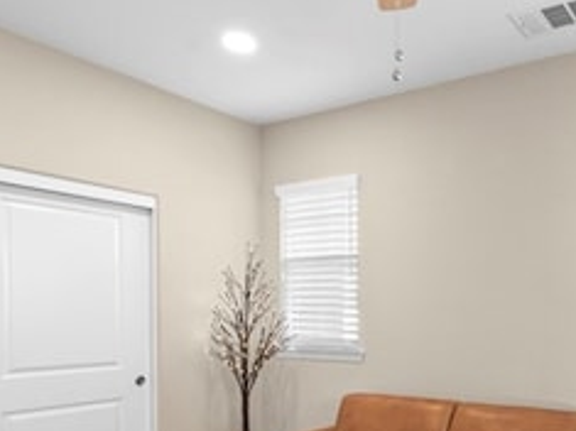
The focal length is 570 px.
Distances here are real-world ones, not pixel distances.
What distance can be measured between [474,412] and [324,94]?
91.5 inches

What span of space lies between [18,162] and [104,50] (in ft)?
2.56

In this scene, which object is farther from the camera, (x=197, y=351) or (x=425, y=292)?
(x=197, y=351)

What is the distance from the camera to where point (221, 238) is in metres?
4.49

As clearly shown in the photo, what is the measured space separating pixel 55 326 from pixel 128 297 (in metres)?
0.45

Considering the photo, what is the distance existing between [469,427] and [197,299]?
2.21 meters

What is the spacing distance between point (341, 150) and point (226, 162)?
2.96 feet

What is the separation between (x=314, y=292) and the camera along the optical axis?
4228mm

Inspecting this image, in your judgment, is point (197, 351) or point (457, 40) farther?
point (197, 351)

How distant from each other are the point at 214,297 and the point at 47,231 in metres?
1.10

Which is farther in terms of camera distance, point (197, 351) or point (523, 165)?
point (197, 351)

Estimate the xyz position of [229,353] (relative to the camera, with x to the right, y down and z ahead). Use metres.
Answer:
(-0.37, 1.03, 4.33)

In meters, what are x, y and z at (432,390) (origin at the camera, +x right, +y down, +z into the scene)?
(0.89, 1.09, 3.33)

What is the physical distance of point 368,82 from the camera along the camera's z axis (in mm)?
3767

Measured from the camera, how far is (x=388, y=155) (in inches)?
152

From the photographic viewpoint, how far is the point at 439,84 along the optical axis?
11.9ft

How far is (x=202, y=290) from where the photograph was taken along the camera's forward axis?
14.2 feet

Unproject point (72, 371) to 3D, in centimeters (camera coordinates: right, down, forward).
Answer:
(-116, 94, 374)

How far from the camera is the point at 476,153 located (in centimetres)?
335

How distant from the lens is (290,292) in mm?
4417

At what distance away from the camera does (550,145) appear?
2997 mm
